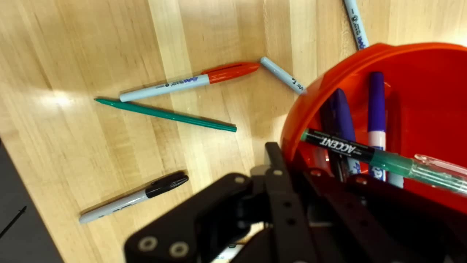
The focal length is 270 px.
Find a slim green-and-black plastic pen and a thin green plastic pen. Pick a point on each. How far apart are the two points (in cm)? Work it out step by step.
Slim green-and-black plastic pen: pixel (390, 163), depth ≈ 15.8 cm
Thin green plastic pen: pixel (165, 114), depth ≈ 28.1 cm
Offset across the image ≈ 16.8 cm
Depth offset = 28.1 - 15.8 = 12.3 cm
Distance = sqrt(offset across the image^2 + depth offset^2) = sqrt(16.8^2 + 12.3^2) = 20.8 cm
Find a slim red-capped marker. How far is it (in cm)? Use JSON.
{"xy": [190, 83], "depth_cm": 26.8}
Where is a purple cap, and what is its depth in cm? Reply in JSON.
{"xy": [377, 106], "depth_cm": 17.8}
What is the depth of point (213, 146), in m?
0.311
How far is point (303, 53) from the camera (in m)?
0.286
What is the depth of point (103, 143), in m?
0.290
